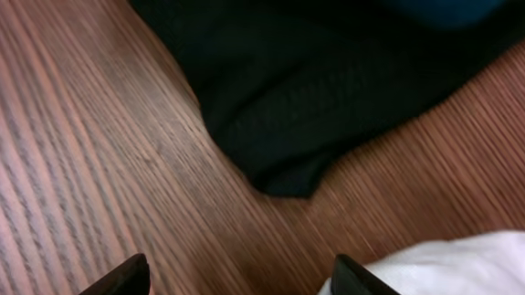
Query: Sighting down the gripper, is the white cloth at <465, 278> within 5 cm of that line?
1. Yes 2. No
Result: 2. No
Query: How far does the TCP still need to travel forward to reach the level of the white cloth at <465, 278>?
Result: 0.4 in
